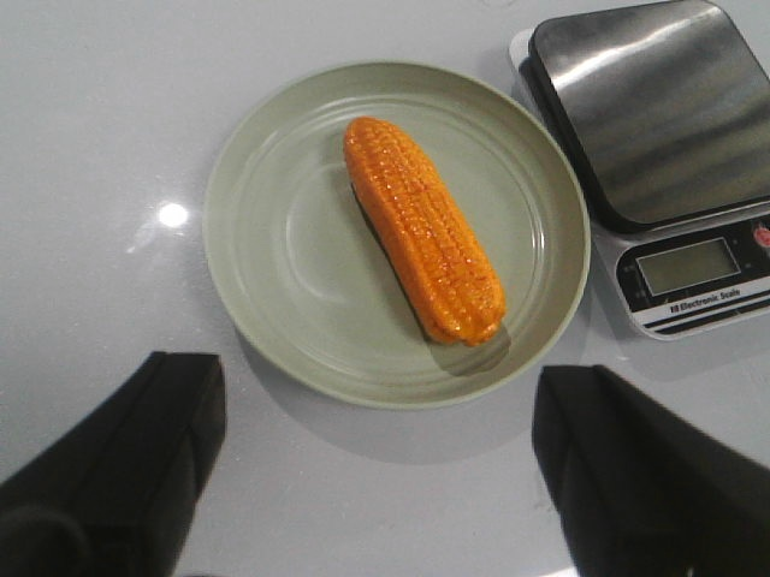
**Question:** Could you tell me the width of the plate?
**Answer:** around 19.5 centimetres

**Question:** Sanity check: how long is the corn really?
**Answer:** around 13.4 centimetres

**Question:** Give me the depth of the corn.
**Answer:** around 27.7 centimetres

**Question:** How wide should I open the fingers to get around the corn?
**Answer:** around 4.1 centimetres

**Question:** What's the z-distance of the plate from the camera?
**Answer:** around 30.6 centimetres

